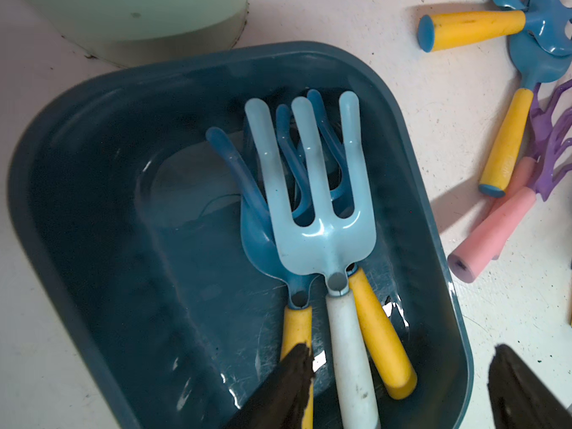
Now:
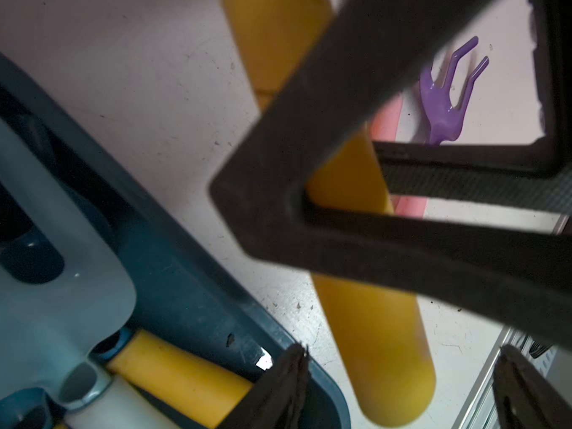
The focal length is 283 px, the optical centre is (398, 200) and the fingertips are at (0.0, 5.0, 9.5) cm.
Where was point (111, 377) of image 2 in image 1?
[349, 287]
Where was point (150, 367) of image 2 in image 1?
[361, 292]
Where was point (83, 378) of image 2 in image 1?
[340, 280]
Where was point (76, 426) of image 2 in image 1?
[329, 307]
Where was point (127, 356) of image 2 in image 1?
[355, 279]
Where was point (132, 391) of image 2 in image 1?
[354, 301]
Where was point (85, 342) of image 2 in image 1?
[344, 260]
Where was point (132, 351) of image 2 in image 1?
[357, 277]
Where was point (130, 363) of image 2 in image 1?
[355, 284]
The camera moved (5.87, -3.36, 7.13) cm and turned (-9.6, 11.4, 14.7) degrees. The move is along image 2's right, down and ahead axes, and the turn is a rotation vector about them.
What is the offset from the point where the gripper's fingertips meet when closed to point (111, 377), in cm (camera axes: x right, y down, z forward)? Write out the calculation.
Same point in image 1: (349, 287)
Lens distortion: small
Without the rotation = (349, 287) rotated by (9.6, -11.4, -14.7) degrees = (310, 257)
Parallax in x = 310 - 111 = 199 px
Pixels from centre = 310 - 398 = -88 px
Depth = (focal length × move right - pixels from centre × move ahead) / parallax = (283 × 5.87 - (-88) × 7.13) / 199 = (1661.21 - (-627.44)) / 199 = 2288.65 / 199 = 11.5 cm
Right of the camera ≈ -11.7 cm
Down from the camera ≈ 6.8 cm
From the fingertips = (right, down, depth) - fingertips = (-11.7, 6.8, 11.5) - (0.0, 5.0, 9.5) = (-11.7, 1.8, 2.0) cm
Is that point where the fingertips would close? no
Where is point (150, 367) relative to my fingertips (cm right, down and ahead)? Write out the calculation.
Same point in image 1: (361, 292)
Lens distortion: small
Without the rotation = (361, 292) rotated by (9.6, -11.4, -14.7) degrees = (324, 258)
Parallax in x = 324 - 150 = 174 px
Pixels from centre = 324 - 398 = -74 px
Depth = (focal length × move right - pixels from centre × move ahead) / parallax = (283 × 5.87 - (-74) × 7.13) / 174 = (1661.21 - (-527.62)) / 174 = 2188.83 / 174 = 12.6 cm
Right of the camera ≈ -11.1 cm
Down from the camera ≈ 7.0 cm
From the fingertips = (right, down, depth) - fingertips = (-11.1, 7.0, 12.6) - (0.0, 5.0, 9.5) = (-11.1, 2.0, 3.1) cm
Is that point where the fingertips would close? no
